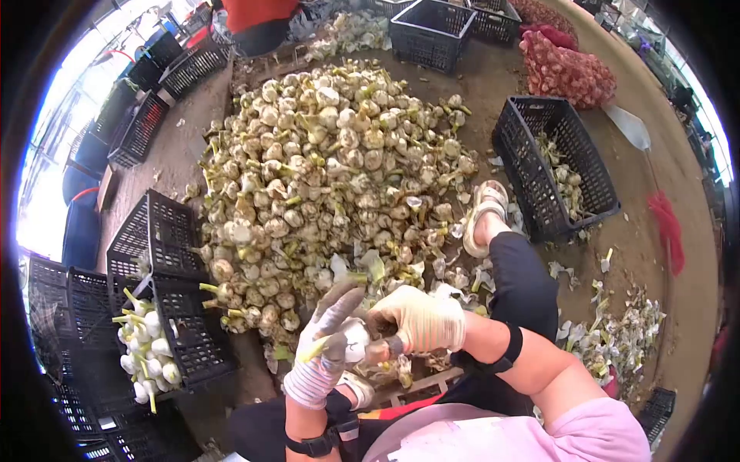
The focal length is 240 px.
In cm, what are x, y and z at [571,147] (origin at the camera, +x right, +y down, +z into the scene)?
(71.2, -34.6, 60.2)

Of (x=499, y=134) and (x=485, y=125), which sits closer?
(x=499, y=134)

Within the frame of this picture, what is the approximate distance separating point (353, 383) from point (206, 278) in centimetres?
54.5

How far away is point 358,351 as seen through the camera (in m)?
0.242

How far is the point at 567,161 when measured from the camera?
0.633 m

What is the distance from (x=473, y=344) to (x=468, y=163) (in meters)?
0.589

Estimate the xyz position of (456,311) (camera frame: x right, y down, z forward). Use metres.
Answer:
(0.089, 0.079, 0.248)

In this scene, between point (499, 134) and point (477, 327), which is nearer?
point (477, 327)

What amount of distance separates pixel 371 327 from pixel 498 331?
152 millimetres

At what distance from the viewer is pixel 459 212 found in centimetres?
70.4

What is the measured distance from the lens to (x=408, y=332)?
0.238 meters

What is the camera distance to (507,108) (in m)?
0.569

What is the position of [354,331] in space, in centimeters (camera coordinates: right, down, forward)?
(-2.7, 10.4, 25.7)

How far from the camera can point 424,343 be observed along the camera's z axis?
237 mm

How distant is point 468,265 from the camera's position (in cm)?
66.9

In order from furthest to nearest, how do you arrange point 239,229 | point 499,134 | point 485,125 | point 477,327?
point 485,125 → point 499,134 → point 239,229 → point 477,327

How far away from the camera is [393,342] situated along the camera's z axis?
0.230 metres

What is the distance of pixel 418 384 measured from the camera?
572 millimetres

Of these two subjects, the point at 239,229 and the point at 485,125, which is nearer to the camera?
the point at 239,229

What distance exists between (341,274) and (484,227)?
1.330ft

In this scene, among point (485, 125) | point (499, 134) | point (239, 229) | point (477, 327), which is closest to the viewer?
point (477, 327)

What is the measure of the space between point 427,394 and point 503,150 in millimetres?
827

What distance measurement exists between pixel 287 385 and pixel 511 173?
84.1 centimetres
